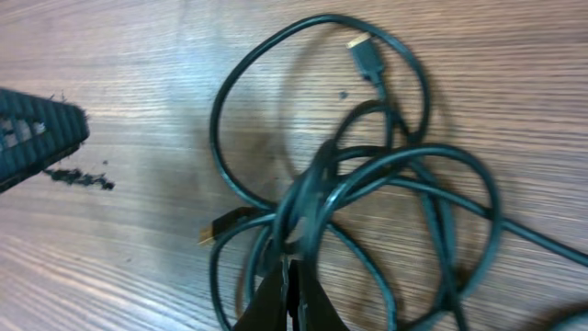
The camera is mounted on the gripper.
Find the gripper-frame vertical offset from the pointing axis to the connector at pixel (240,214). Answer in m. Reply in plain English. For the arm to point straight at the connector at pixel (240,214), its up/down shift in the gripper's frame is 0.044 metres down.
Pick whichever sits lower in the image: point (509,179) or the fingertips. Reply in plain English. In the image, the fingertips appear lower than point (509,179).
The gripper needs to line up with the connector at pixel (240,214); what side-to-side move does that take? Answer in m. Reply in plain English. Centering the tool tip on the connector at pixel (240,214) calls for a sideways translation of 0.035 metres left.
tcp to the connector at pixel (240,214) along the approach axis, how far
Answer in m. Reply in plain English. Only counting the approach direction, the connector at pixel (240,214) is forward of the fingertip plane by 0.099 metres.
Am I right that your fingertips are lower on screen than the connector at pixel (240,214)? Yes.
